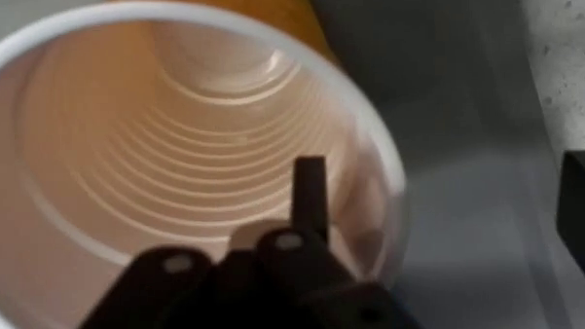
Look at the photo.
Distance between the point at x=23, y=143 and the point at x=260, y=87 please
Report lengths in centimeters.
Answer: Roughly 9.8 centimeters.
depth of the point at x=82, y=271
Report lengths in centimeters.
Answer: Roughly 17.1 centimeters.
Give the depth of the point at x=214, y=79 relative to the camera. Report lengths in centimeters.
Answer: Roughly 24.4 centimeters.
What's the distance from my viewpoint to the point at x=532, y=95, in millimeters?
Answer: Roughly 253 millimeters.
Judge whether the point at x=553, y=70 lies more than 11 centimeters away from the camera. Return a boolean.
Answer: True
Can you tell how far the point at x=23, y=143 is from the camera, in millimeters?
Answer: Roughly 163 millimeters.
